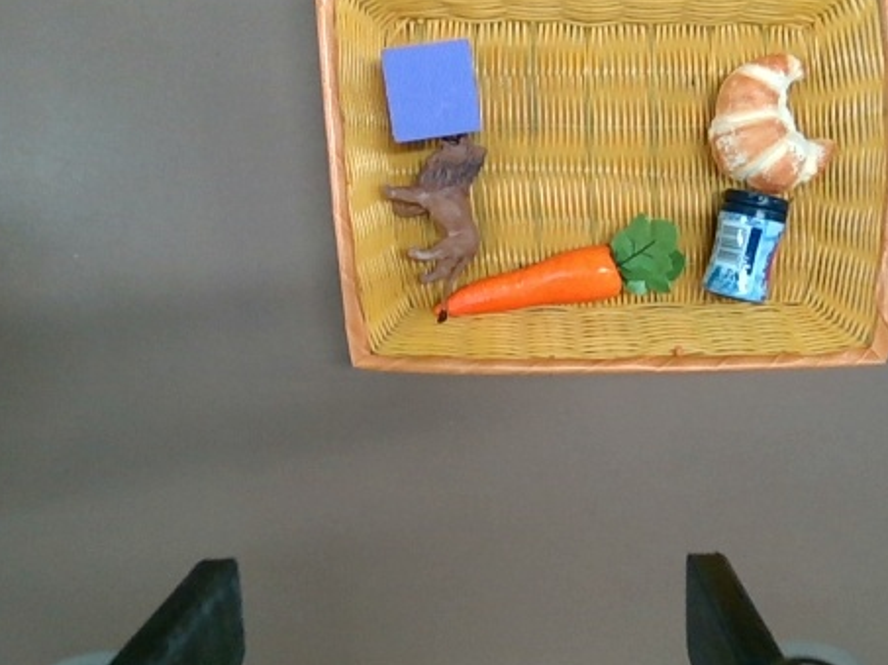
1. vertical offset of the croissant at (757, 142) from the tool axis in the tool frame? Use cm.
Up: 12.1 cm.
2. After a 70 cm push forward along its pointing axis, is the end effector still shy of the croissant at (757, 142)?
No.
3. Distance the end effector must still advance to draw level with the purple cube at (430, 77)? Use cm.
36.0 cm.
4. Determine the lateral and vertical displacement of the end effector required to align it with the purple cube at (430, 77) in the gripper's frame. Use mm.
Left: 43 mm and up: 161 mm.
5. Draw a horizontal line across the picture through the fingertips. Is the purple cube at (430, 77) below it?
No.
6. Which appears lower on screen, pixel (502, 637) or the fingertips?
Pixel (502, 637).
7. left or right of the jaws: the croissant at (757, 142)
Right.
